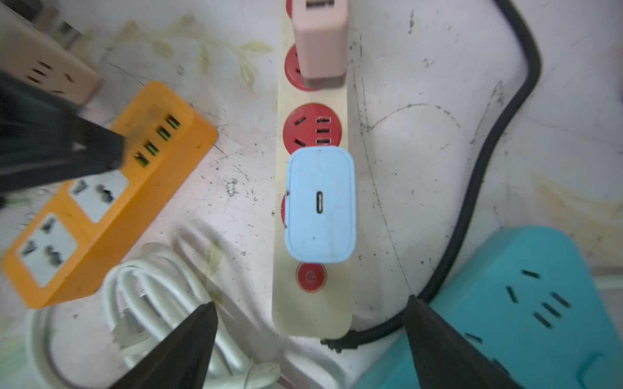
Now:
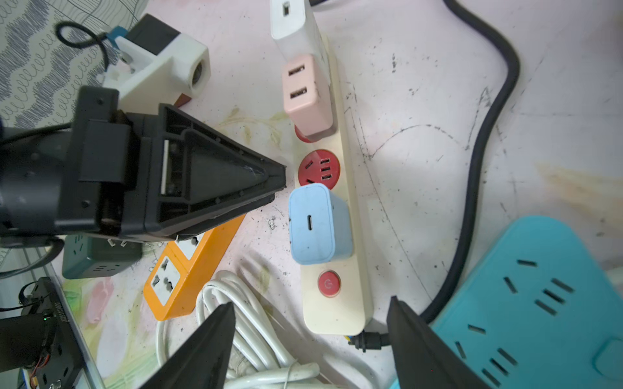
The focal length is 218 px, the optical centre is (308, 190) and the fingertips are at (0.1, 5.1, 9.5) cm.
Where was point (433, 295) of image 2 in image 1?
[416, 292]
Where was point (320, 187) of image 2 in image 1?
[341, 155]
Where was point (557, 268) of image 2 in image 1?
[558, 282]
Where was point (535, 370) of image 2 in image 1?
[525, 381]
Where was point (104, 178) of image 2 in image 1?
out of view
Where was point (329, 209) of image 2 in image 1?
[352, 189]
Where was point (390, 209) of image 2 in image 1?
[384, 194]
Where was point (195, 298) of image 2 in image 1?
[103, 276]
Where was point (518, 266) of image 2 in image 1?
[522, 276]
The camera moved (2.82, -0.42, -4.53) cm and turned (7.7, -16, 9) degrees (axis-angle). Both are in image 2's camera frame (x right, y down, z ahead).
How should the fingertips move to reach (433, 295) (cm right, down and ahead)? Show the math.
Same point in image 1: (416, 292)
Lens distortion: small
Without the rotation = (416, 292) rotated by (-7.7, 16, -9) degrees = (546, 330)
Shift in x = 546 - 433 = 113 px
Pixels from centre = 546 - 308 = 238 px
Depth = (focal length * move right - pixels from centre * move ahead) / shift = (218 * 2.82 - 238 * (-4.53)) / 113 = (614.76 - (-1078.14)) / 113 = 1692.9 / 113 = 15.0 cm
Right of the camera: about 8.6 cm
Down from the camera: about 6.7 cm
Offset = (right, down, depth) - fingertips = (8.6, 6.7, 15.0) - (0.1, 5.1, 9.5) = (8.5, 1.6, 5.5) cm
Is that point where the fingertips would close? no
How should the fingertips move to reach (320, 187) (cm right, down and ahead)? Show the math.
Same point in image 1: (341, 155)
Lens distortion: small
Without the rotation = (341, 155) rotated by (-7.7, 16, -9) degrees = (402, 173)
Shift in x = 402 - 320 = 82 px
Pixels from centre = 402 - 308 = 94 px
Depth = (focal length * move right - pixels from centre * move ahead) / shift = (218 * 2.82 - 94 * (-4.53)) / 82 = (614.76 - (-425.82)) / 82 = 1040.58 / 82 = 12.7 cm
Right of the camera = (x - centre x) * depth / focal length = (320 - 308) * 12.7 / 218 = 0.7 cm
Down from the camera = (y - centre y) * depth / focal length = (187 - 190) * 12.7 / 218 = -0.2 cm
Offset = (right, down, depth) - fingertips = (0.7, -0.2, 12.7) - (0.1, 5.1, 9.5) = (0.6, -5.3, 3.2) cm
Is that point where the fingertips would close? no
